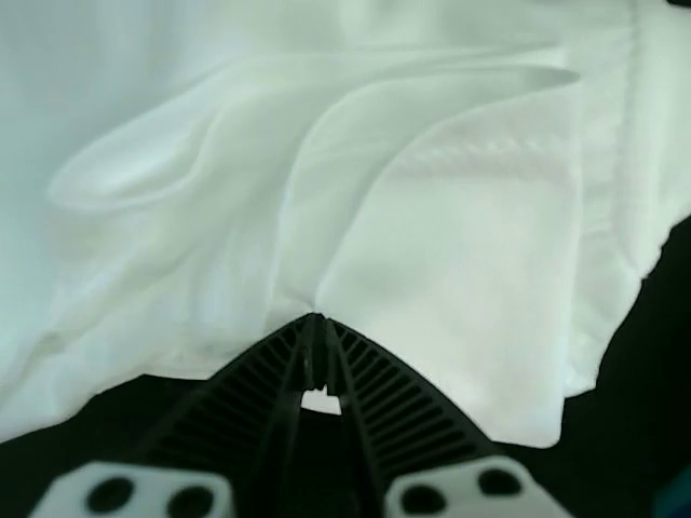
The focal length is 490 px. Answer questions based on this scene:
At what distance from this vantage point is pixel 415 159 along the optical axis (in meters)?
0.130

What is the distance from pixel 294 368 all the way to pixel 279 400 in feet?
0.040

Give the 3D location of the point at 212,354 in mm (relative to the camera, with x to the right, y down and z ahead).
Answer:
(-36, 30, 140)

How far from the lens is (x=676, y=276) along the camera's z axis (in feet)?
0.482

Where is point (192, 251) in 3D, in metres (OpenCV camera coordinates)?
(-0.040, 0.000, 0.135)

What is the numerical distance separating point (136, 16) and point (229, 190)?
45 mm

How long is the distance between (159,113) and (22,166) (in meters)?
0.037

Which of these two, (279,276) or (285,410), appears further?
(279,276)

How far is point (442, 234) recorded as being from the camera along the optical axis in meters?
0.137

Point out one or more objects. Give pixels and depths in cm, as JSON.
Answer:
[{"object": "white shirt", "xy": [325, 162], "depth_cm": 12.8}]

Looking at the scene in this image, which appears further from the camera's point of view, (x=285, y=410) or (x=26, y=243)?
(x=26, y=243)

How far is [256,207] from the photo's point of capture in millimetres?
131

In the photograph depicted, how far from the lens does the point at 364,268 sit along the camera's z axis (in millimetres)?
137

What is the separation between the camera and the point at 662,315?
152mm

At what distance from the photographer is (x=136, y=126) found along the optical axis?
0.399ft

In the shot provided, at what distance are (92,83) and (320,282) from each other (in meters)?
0.075

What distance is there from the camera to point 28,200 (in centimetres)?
12.6
